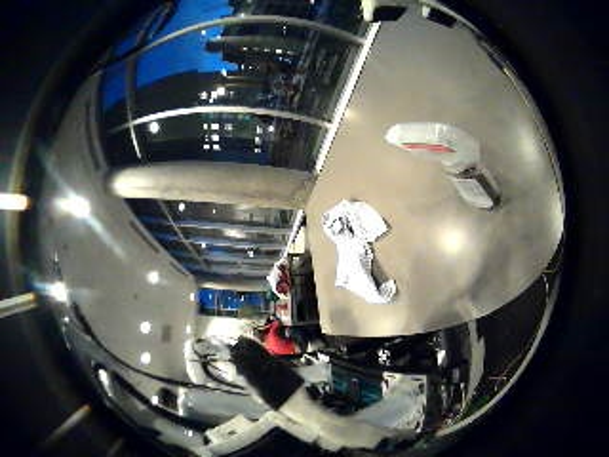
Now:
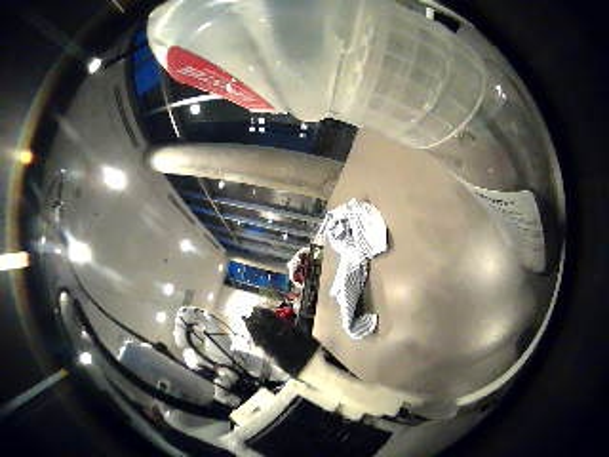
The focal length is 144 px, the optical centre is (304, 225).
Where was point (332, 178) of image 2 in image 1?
[299, 187]
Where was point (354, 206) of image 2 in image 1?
[348, 205]
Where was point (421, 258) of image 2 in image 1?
[415, 227]
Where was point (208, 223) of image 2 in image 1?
[172, 250]
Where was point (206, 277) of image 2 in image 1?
[179, 308]
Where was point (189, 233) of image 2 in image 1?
[155, 263]
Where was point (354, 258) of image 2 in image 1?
[358, 244]
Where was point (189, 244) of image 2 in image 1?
[157, 275]
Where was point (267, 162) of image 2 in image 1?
[234, 178]
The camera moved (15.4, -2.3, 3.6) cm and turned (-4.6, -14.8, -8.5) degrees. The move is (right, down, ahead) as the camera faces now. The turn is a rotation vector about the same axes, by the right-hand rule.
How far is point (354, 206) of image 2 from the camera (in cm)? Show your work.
Same point in image 1: (348, 205)
Lens distortion: small
Corrected for the turn = (348, 205) rotated by (4.6, 14.8, 8.5) degrees = (398, 200)
Shift in x = 398 - 354 = 44 px
Pixels from centre = 398 - 304 = 94 px
Depth = (focal length * move right - pixels from centre * move ahead) / shift = (144 * 15.4 - 94 * 3.6) / 44 = (2217.6 - 338.4) / 44 = 1879.2 / 44 = 42.7 cm
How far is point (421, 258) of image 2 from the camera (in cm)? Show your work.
Same point in image 1: (415, 227)
Lens distortion: too large to triangulate
Depth by eye: about 19.2 cm
